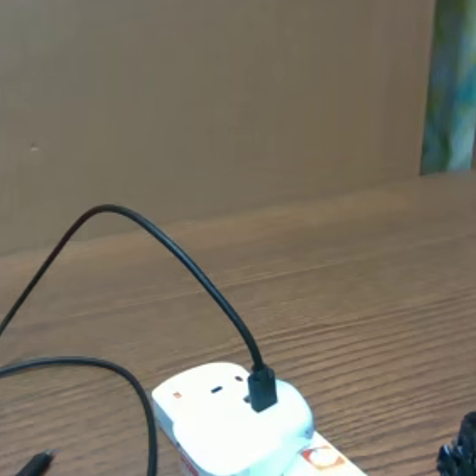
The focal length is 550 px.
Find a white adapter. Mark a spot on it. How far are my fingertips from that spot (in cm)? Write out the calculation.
Where the fingertips would meet: at (190, 438), depth ≈ 9.5 cm
White adapter: at (238, 444), depth ≈ 26.3 cm
Forward = object depth − fingertip depth = 26.3 − 9.5 = 16.8 cm
Right of the fingertips ≈ 2.3 cm
Down from the fingertips ≈ 6.5 cm
Total distance = √(forward² + right² + down²) = √(16.8² + 2.3² + 6.5²) = 18.2 cm
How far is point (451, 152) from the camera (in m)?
0.719
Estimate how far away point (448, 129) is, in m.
0.705
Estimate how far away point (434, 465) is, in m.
0.303
